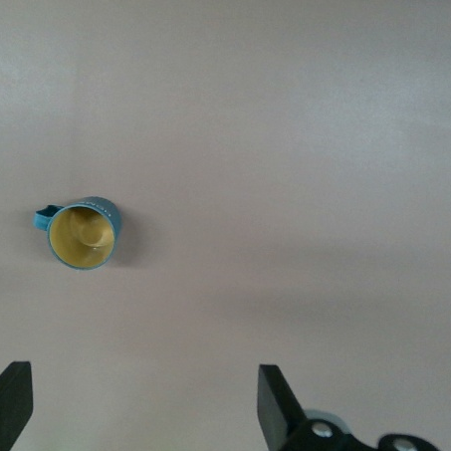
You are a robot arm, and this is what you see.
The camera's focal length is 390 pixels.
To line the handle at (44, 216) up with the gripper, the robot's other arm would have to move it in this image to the right.
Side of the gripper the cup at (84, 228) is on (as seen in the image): left
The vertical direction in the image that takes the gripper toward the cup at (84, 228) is up.
